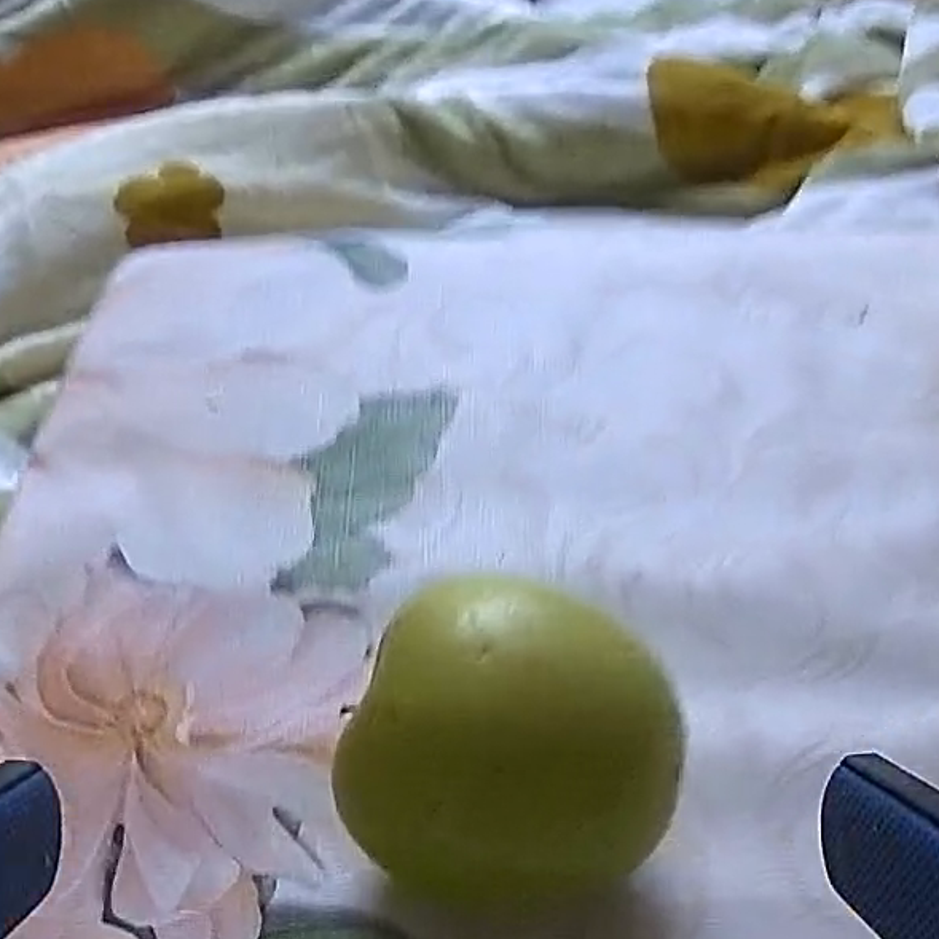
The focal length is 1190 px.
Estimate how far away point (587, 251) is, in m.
0.327
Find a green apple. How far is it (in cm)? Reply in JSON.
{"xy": [514, 742], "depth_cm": 16.6}
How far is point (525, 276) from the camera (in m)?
0.319
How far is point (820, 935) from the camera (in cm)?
18.0
